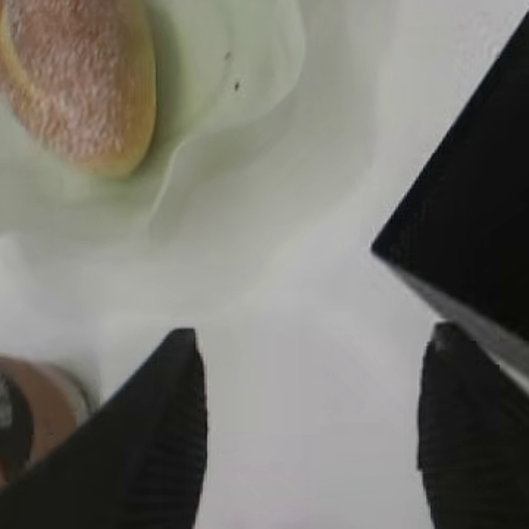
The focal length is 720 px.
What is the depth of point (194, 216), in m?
0.30
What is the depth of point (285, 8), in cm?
26.1
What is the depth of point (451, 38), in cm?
28.7
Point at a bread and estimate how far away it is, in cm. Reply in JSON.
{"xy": [69, 55], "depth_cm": 27.5}
